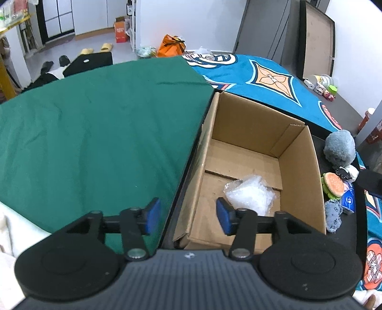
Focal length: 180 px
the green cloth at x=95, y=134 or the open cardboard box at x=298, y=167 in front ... open cardboard box
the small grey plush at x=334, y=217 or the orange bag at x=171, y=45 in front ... small grey plush
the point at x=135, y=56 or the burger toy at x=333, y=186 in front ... burger toy at x=333, y=186
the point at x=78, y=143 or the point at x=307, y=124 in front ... point at x=78, y=143
